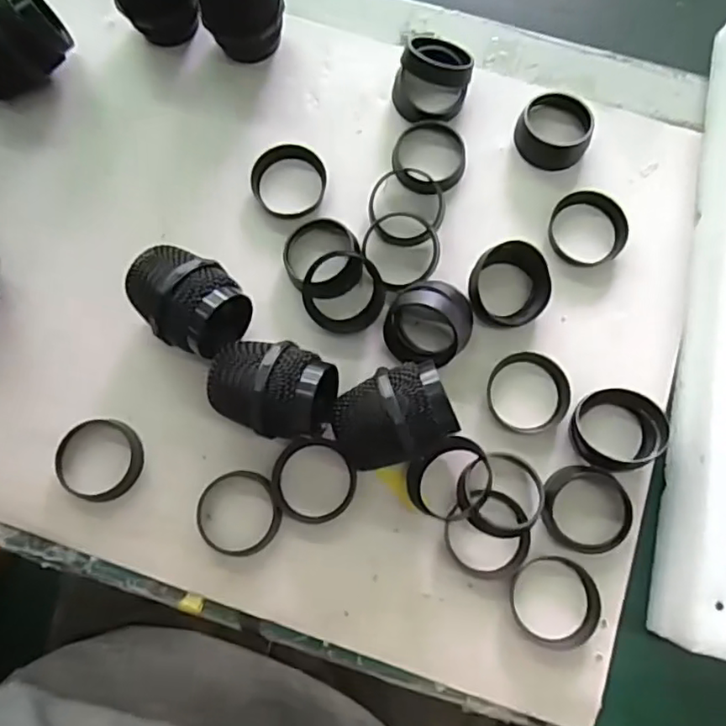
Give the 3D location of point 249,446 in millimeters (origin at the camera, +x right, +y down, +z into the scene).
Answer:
(-62, 45, 322)

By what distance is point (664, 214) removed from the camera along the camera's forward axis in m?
0.353

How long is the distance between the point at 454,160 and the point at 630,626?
27.1cm

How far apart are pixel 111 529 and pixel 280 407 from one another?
118 millimetres

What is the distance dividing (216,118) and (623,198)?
253 mm

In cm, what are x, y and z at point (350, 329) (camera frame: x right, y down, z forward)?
(-0.7, -1.8, 33.2)

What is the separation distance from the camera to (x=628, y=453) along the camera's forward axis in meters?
0.321

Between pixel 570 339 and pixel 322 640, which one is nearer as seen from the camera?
pixel 322 640

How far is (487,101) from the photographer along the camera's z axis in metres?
0.365

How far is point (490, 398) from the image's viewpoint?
0.328 m

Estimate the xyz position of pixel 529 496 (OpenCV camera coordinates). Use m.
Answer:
(0.089, 0.071, 0.319)

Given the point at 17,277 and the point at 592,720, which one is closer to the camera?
the point at 592,720

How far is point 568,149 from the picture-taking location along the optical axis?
1.156 feet

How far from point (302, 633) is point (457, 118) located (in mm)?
307

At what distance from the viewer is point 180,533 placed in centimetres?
31.4

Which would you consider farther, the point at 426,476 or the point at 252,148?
the point at 252,148

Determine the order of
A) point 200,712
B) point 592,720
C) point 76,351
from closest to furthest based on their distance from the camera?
point 592,720, point 76,351, point 200,712

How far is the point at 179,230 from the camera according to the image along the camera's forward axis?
0.354 metres

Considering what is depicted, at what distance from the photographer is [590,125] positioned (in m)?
0.348

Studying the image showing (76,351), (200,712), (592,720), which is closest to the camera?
(592,720)

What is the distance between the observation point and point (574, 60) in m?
0.376

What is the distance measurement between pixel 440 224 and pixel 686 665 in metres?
0.266
